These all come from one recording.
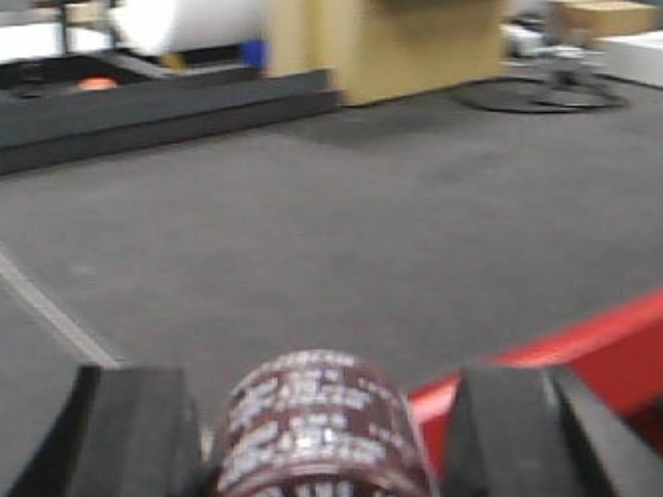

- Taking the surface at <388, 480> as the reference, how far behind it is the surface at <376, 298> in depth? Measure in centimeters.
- 91.5 centimeters
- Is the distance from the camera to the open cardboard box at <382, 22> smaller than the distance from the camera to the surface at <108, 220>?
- Nope
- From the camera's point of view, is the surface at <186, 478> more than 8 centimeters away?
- Yep
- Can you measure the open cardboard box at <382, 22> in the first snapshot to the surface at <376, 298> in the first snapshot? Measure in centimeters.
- 73.6 centimeters
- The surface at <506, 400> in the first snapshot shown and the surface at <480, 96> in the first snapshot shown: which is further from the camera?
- The surface at <480, 96> in the first snapshot shown
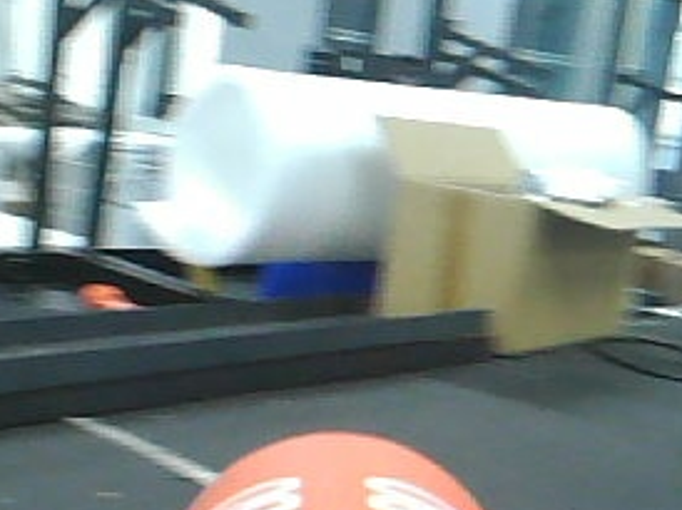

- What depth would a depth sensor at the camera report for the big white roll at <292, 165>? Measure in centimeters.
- 198.0 centimeters
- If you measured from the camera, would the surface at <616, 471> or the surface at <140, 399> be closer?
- The surface at <140, 399>
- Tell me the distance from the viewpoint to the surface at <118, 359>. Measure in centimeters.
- 121.9 centimeters
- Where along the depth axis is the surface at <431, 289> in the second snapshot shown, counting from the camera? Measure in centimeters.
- 195.1 centimeters
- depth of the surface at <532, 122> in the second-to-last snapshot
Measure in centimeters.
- 162.8 centimeters
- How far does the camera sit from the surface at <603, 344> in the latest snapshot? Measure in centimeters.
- 219.8 centimeters
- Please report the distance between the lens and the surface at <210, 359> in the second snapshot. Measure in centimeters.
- 132.5 centimeters
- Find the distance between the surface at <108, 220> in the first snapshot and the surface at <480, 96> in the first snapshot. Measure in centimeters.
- 78.0 centimeters
